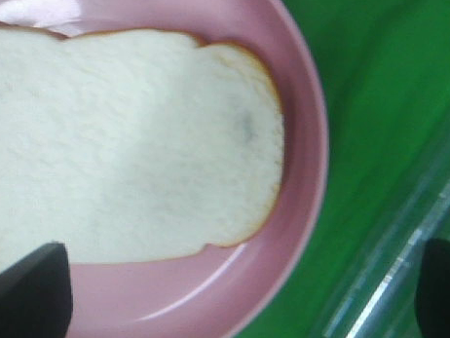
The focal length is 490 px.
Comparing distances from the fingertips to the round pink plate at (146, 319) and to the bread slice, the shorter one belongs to the bread slice.
